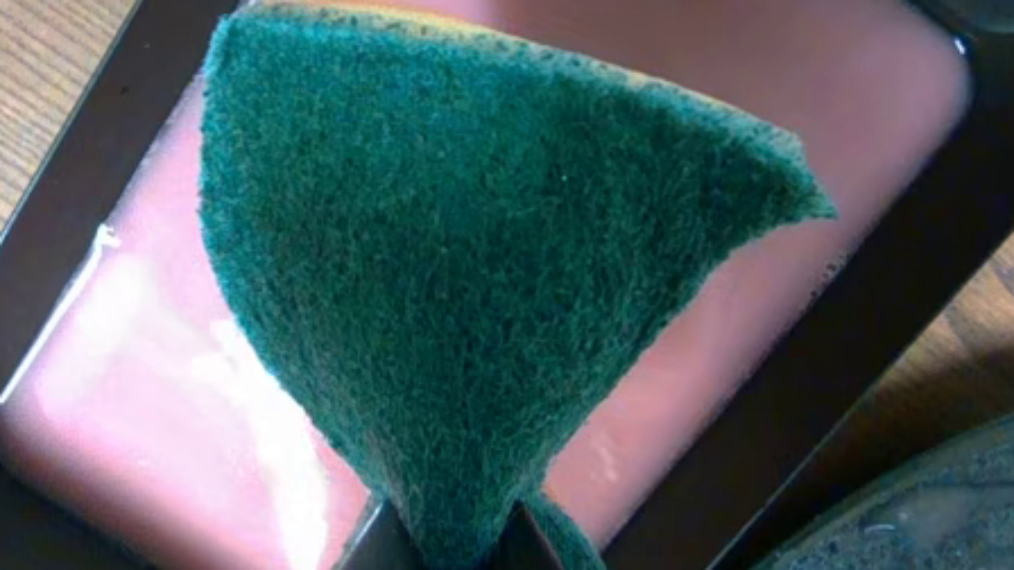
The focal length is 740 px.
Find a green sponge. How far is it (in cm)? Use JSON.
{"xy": [469, 256], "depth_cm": 7.7}
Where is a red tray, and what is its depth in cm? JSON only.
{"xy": [630, 5], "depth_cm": 19.2}
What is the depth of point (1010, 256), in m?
0.21
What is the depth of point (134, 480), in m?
0.22
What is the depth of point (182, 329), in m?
0.21
